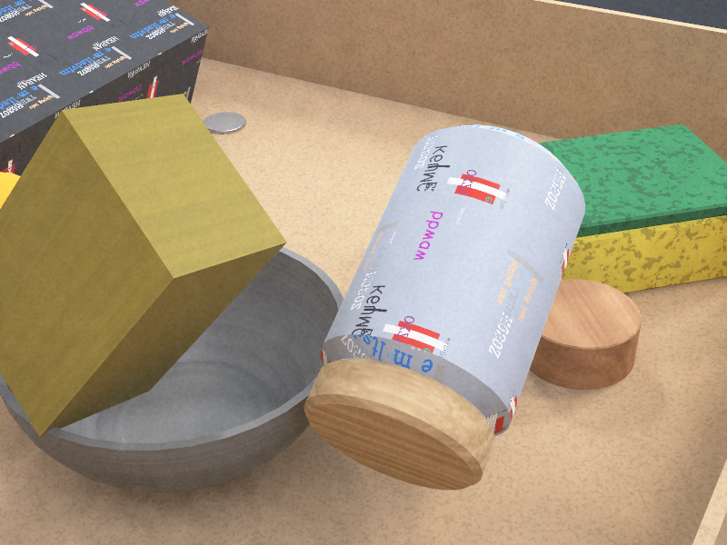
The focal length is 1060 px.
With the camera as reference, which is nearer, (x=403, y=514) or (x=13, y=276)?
(x=13, y=276)

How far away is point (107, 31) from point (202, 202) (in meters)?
0.276

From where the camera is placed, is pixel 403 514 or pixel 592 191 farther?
pixel 592 191

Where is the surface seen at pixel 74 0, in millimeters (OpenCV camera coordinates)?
(-147, -138, 536)

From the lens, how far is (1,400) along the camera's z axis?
1.287ft

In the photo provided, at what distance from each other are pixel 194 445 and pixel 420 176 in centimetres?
10.6

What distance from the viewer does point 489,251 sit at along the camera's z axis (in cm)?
30.5

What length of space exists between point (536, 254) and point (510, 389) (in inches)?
1.63

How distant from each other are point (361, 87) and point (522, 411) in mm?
279

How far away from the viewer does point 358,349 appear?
11.77 inches

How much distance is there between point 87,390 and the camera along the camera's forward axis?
0.301m

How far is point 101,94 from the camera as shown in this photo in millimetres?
500

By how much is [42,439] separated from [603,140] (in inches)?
10.98

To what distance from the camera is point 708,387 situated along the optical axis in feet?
1.286

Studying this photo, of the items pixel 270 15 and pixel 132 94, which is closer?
pixel 132 94

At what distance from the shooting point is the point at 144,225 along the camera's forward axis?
26.6 centimetres

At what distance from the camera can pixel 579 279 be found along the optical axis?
41.6 centimetres

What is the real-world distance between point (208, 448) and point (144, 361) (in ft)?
0.105

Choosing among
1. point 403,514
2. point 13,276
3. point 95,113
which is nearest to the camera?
point 95,113

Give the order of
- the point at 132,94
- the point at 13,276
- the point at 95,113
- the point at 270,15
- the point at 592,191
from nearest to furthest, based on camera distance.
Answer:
the point at 95,113 < the point at 13,276 < the point at 592,191 < the point at 132,94 < the point at 270,15

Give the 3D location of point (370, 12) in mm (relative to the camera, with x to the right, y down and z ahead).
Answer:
(4, -142, 577)

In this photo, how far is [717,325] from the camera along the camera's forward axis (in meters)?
0.423

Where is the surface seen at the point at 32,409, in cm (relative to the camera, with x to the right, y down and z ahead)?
(-9.8, 4.0, 31.2)
